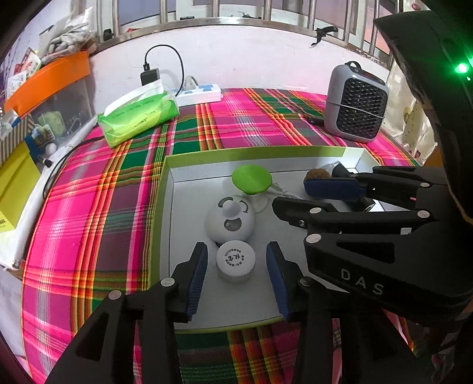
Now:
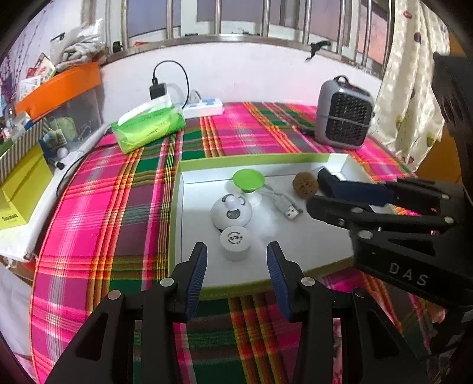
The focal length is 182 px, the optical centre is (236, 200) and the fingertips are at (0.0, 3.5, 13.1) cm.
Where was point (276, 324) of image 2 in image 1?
[282, 356]
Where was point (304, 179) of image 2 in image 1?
[317, 177]
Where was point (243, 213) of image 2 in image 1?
[245, 222]
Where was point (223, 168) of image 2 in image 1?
[219, 163]
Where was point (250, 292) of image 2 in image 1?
[253, 324]
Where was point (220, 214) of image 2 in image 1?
[217, 224]
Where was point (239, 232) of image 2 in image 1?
[240, 250]
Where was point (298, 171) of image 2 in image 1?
[309, 167]
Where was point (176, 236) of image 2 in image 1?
[161, 248]
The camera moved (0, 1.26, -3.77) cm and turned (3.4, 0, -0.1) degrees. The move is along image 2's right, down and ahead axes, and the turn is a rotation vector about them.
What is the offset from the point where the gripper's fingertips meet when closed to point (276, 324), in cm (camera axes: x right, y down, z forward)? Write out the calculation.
Match in image 1: (282, 356)
Lens distortion: too large to triangulate
Depth: about 11.8 cm
Right of the camera: about 3.1 cm
Down from the camera: about 9.8 cm
Offset = (right, down, depth) - fingertips = (3.1, 9.8, 11.8) - (0.0, 3.5, 13.1) = (3.1, 6.3, -1.3) cm
Would closing now pinch that exact spot? no
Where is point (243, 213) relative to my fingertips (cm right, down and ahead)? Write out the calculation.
Match in image 1: (245, 222)
Lens distortion: small
Corrected for the turn = (245, 222) rotated by (-3.4, 0, 0.1) degrees = (245, 233)
Shift in y = 233 - 213 = 20 px
Pixels from centre = 233 - 200 = 33 px
Depth = (focal length * move down - pixels from centre * move ahead) / shift = (182 * 1.26 - 33 * (-3.77)) / 20 = (229.32 - (-124.41)) / 20 = 353.73 / 20 = 17.7 cm
Right of the camera = (x - centre x) * depth / focal length = (243 - 236) * 17.7 / 182 = 0.7 cm
Down from the camera = (y - centre y) * depth / focal length = (213 - 200) * 17.7 / 182 = 1.3 cm
Offset = (right, down, depth) - fingertips = (0.7, 1.3, 17.7) - (0.0, 3.5, 13.1) = (0.7, -2.2, 4.6) cm
Would closing now pinch that exact spot? no
